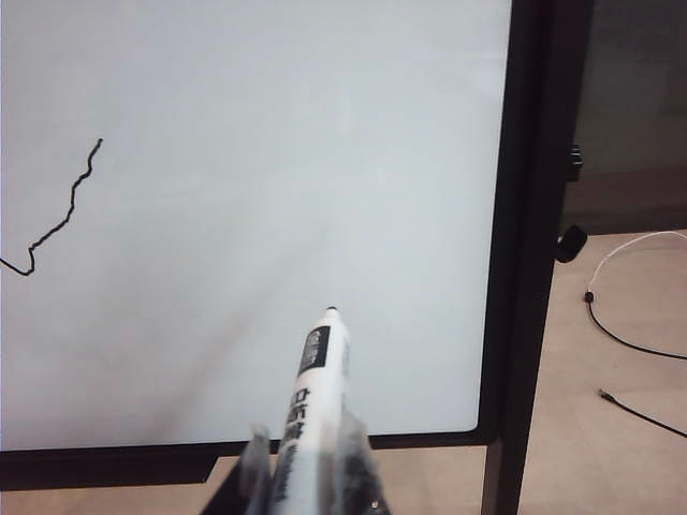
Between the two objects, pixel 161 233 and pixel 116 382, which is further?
pixel 116 382

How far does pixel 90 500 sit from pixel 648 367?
145.3 cm

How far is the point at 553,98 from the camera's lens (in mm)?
254

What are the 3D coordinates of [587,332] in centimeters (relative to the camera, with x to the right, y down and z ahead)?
(73.4, 23.5, 151.4)

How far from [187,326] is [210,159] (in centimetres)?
12.7

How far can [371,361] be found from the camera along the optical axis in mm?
358

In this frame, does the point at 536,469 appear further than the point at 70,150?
Yes

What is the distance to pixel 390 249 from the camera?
1.030 feet

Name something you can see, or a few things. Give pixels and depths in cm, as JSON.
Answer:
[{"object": "slim white marker pen", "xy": [317, 398], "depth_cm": 11.5}]

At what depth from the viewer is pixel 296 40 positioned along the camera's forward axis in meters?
0.26

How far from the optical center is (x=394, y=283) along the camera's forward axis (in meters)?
0.33

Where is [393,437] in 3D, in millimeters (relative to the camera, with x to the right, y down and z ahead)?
(35, 144, 388)

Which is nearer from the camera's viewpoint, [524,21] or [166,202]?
[524,21]

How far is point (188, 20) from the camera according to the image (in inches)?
9.99

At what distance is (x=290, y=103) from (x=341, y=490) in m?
0.23

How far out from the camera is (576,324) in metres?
1.55

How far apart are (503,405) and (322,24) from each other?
0.944 feet

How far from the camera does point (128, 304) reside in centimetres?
34.0
